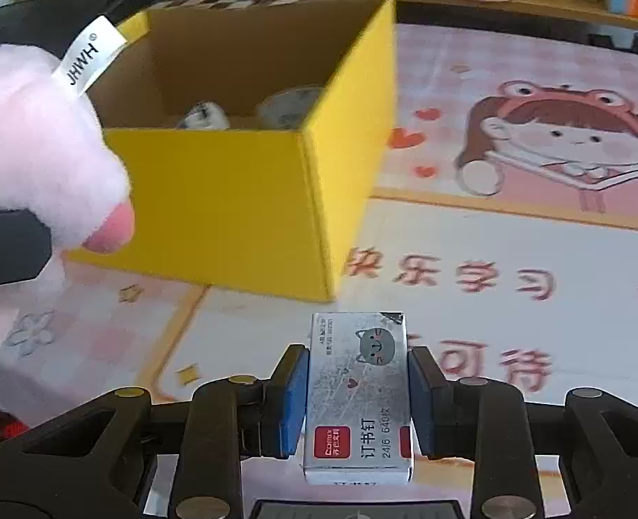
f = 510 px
Query: How far is the surface at (x=563, y=26) from the surface at (x=382, y=180) in inches?
Result: 19.3 inches.
Query: Find the small silver staple box. Give the pixel, then the depth in inches. (Use "absent" if it's out of view.)
Result: (x=359, y=392), 5.0 inches
Query: What distance is the open yellow cardboard box at pixel (x=263, y=183) from the camera at in inches? (Use "absent" if it's out of view.)
Result: 9.7 inches.
Query: Using depth, how far is the surface at (x=519, y=483) from the surface at (x=126, y=17) in inches?
Result: 32.9 inches.
